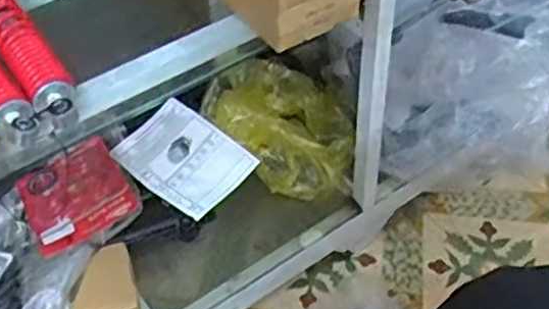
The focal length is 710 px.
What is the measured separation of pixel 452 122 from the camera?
112.5cm

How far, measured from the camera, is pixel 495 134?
1136 millimetres

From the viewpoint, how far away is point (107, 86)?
27.62 inches

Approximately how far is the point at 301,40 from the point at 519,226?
1.966 ft

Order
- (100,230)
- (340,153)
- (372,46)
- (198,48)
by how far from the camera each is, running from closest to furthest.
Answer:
(198,48)
(372,46)
(100,230)
(340,153)

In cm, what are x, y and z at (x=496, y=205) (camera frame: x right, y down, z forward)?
(37.5, 8.6, 119.8)

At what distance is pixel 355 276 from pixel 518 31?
17.43 inches

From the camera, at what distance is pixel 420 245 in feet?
3.76

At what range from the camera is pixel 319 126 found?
3.645ft

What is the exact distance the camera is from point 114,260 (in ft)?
3.17

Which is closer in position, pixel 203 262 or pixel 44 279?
pixel 44 279

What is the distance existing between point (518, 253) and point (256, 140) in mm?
453

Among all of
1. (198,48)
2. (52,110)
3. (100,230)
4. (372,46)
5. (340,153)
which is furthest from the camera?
(340,153)

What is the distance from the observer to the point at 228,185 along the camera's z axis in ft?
3.50

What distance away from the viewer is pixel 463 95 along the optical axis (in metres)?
1.13

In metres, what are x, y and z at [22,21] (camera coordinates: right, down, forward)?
(-0.267, -0.141, 0.753)

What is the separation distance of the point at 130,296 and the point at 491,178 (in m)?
0.64

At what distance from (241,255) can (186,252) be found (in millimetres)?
90

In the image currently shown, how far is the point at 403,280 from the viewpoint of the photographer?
110.1cm

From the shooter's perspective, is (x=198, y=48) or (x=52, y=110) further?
(x=198, y=48)

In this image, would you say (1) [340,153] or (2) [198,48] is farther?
(1) [340,153]

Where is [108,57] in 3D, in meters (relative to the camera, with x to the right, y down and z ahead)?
(-0.263, -0.154, 1.123)

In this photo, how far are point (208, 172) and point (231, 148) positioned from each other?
0.177 ft
